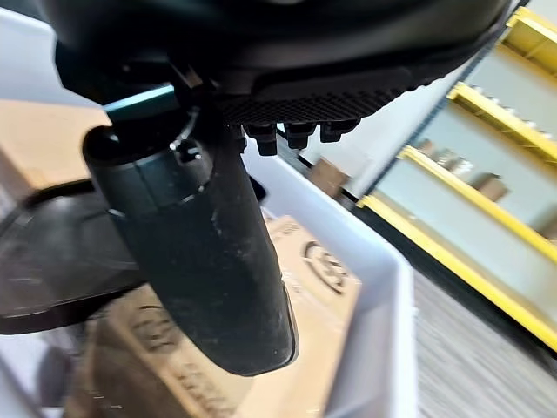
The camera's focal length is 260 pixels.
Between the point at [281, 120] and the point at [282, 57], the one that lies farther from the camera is the point at [281, 120].
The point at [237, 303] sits 8cm from the camera.
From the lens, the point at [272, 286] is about 8cm away.
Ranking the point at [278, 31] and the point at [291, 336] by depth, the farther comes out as the point at [291, 336].
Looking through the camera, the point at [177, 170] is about 5cm away.
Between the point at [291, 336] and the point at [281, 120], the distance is 8cm.
